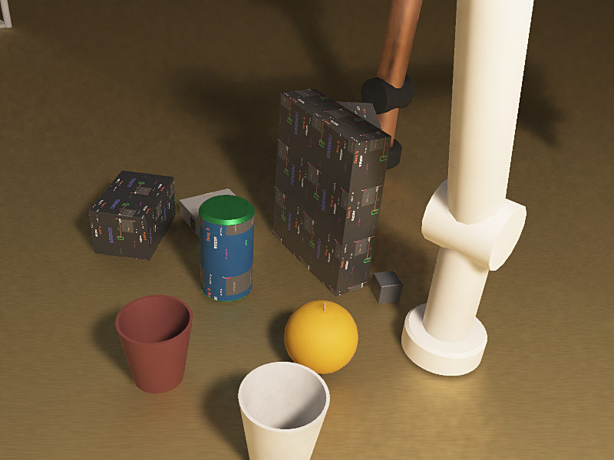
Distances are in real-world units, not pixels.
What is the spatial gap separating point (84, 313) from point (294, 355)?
0.268 m

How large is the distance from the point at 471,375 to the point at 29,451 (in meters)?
0.465

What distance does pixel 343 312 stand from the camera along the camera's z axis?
0.675 m

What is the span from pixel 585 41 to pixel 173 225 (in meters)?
1.608

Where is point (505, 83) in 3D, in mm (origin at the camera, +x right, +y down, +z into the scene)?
(157, -116, 495)

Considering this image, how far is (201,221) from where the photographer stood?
2.394ft

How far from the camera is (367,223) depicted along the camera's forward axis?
0.767m

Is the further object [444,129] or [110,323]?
[444,129]

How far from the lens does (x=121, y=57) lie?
1.520 meters

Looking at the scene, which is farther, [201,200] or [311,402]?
[201,200]

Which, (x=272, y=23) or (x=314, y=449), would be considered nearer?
(x=314, y=449)

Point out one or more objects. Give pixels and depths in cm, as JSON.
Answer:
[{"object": "cube", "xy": [386, 287], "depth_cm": 78.7}, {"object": "cup", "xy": [156, 326], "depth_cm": 67.4}, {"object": "box", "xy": [133, 215], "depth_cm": 80.9}]

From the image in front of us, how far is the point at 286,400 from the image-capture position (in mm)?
599

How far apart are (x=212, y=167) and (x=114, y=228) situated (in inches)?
11.56

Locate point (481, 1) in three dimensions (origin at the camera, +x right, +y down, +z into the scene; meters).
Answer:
(0.126, -0.165, 0.450)

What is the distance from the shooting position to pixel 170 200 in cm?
90.3

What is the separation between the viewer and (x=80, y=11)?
1824 millimetres

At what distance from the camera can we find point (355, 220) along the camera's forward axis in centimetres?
75.2
